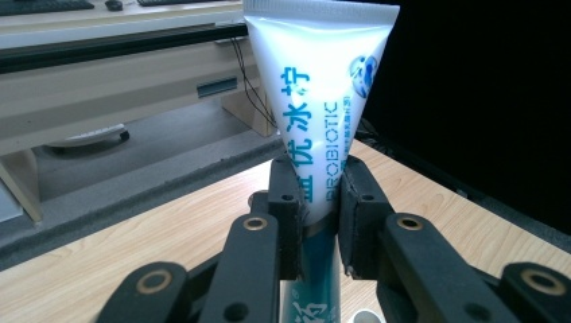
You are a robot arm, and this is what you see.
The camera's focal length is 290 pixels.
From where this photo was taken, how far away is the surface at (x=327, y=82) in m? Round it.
0.08 m
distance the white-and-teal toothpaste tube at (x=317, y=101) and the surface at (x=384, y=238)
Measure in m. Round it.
0.04 m
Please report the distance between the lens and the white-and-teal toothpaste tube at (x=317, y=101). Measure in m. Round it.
0.08 m
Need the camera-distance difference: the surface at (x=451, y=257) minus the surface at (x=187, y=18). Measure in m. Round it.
-0.95 m
